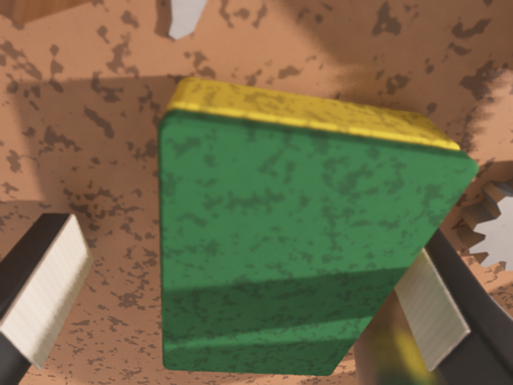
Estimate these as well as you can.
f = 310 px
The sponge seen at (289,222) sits 3.1 cm from the gripper's fingertips.
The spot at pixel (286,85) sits 4.8 cm from the gripper's fingertips.
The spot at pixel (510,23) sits 8.5 cm from the gripper's fingertips.
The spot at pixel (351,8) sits 6.7 cm from the gripper's fingertips.
